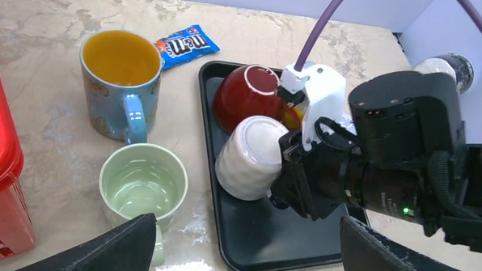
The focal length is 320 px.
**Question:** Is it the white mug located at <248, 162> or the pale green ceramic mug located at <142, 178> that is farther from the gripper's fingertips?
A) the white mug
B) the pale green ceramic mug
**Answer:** B)

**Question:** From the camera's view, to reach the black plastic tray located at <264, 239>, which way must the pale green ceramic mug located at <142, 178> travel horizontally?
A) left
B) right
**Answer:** B)

